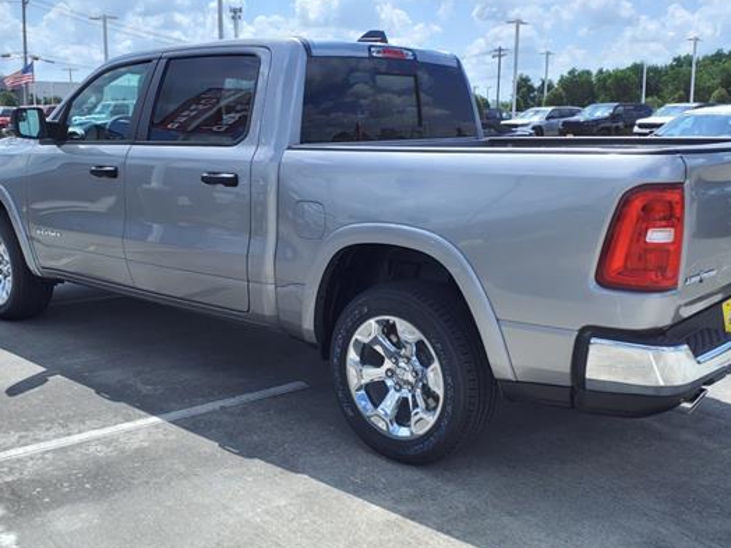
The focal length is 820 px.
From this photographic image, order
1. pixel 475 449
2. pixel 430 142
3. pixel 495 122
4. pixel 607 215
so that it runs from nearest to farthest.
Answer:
1. pixel 607 215
2. pixel 475 449
3. pixel 430 142
4. pixel 495 122

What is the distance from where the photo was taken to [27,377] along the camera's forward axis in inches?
191

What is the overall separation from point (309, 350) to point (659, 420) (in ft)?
7.37

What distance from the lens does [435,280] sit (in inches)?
145

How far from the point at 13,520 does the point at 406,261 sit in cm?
192

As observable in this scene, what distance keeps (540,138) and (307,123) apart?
162cm

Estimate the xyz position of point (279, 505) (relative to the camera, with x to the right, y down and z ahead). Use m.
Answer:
(-0.34, 0.92, 3.29)

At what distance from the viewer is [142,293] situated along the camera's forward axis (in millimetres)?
4845

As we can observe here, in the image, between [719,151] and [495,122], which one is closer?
[719,151]

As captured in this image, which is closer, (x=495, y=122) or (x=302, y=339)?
(x=302, y=339)

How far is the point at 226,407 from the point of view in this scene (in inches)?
171

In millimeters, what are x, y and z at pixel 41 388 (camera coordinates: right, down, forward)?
(-1827, 644, 4652)

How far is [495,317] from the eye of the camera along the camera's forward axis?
10.4 ft

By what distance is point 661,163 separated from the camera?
2759 mm

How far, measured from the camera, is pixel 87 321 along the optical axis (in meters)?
6.14

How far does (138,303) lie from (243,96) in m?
3.05

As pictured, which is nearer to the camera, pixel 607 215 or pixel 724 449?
pixel 607 215

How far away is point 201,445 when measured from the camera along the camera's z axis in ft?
12.7

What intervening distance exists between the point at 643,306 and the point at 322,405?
2.08 metres

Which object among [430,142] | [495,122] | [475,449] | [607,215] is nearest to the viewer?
[607,215]

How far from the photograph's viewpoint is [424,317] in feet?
11.1

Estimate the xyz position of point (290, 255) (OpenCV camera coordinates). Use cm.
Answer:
(-35, -9, 388)

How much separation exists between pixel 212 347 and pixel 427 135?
202 cm
